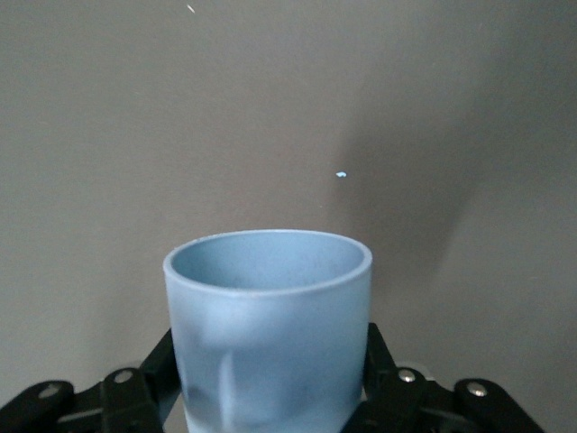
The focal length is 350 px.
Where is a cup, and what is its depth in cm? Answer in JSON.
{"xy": [269, 304], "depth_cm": 9.6}
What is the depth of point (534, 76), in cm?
23.3
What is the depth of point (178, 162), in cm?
27.2
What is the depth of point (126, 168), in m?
0.277
